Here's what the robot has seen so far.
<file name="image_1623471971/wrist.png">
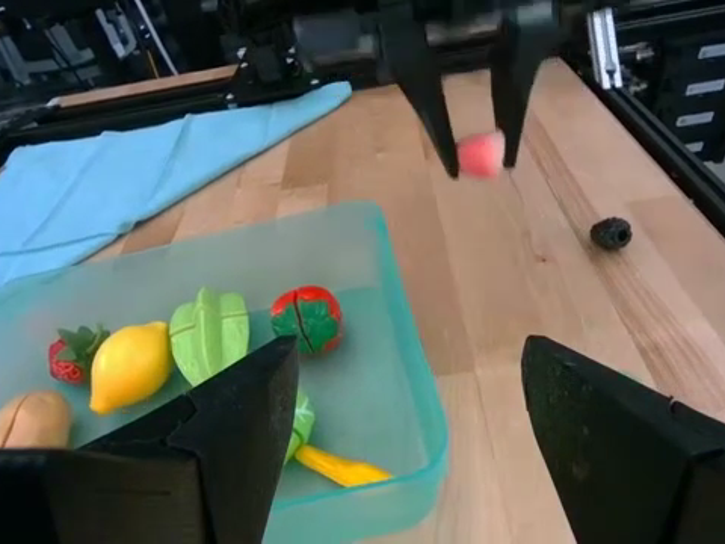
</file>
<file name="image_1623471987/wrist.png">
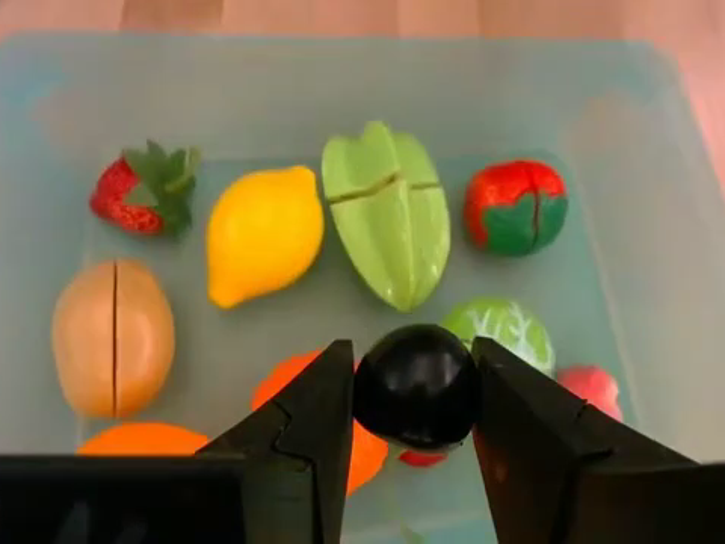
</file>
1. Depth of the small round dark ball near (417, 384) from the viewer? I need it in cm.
8.4 cm.
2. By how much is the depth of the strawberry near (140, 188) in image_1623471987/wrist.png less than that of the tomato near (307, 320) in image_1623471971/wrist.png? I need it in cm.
10.3 cm.
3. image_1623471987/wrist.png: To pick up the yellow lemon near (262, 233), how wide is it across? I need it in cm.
4.5 cm.
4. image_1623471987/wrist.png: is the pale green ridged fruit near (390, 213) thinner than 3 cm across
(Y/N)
N.
